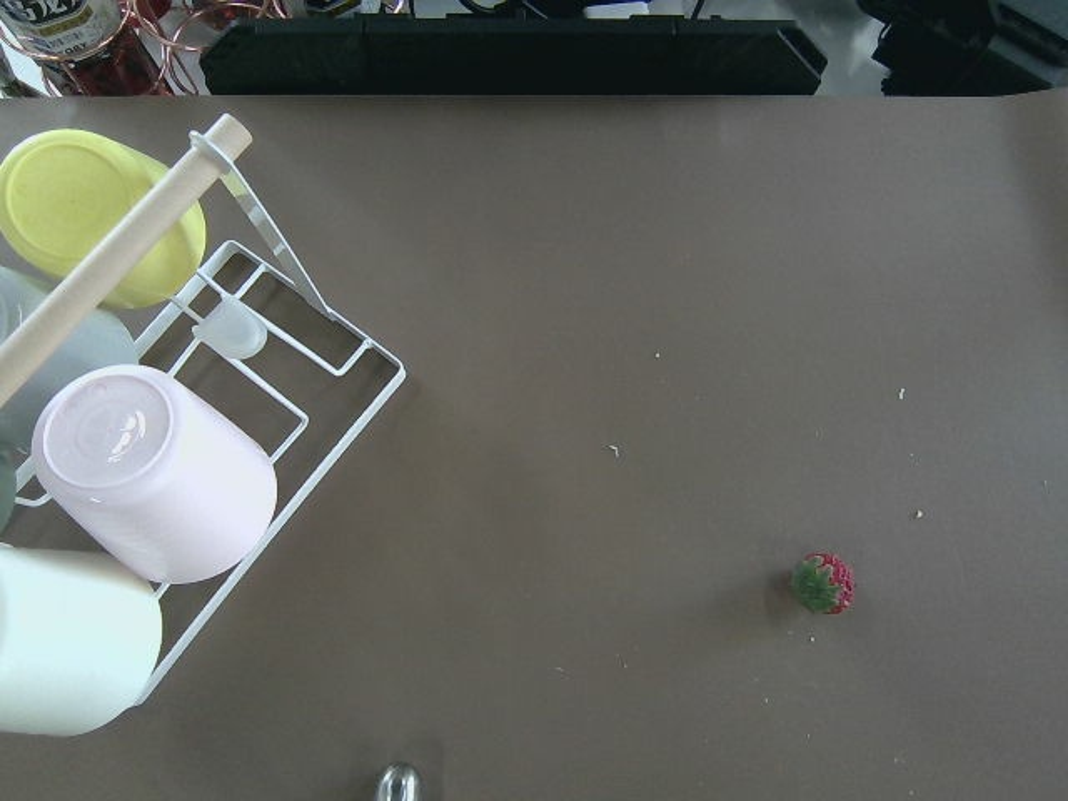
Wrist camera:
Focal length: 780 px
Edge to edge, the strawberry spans 1.2 inches.
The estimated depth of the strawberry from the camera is 15.9 inches.
